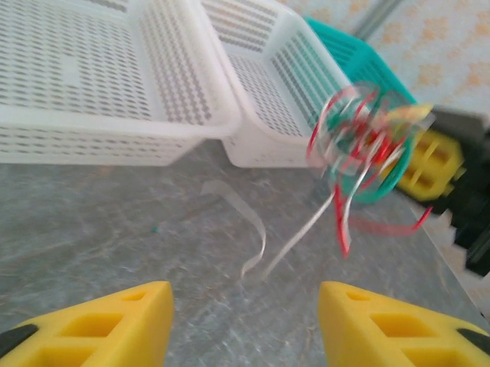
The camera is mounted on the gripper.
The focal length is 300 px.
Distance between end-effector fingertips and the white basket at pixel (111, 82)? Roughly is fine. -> 36 centimeters.
